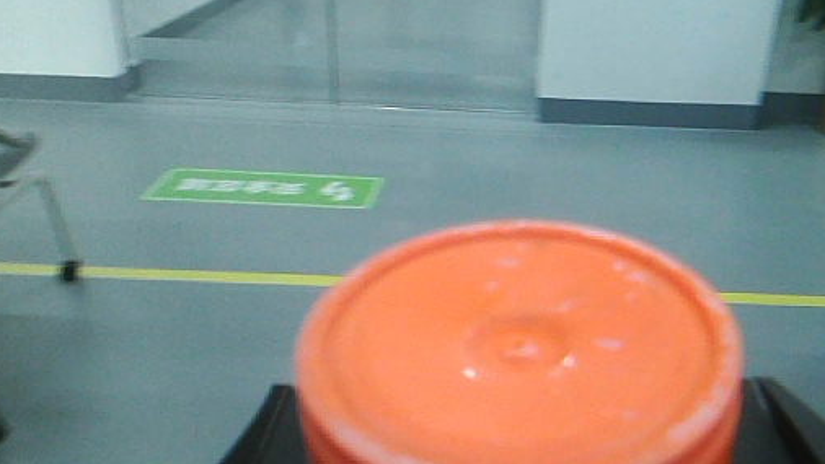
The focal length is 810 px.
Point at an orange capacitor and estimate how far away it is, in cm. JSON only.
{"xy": [520, 385], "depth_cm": 8.1}
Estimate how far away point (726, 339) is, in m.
0.084
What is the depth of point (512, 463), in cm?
7.2
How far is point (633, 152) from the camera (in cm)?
326.5
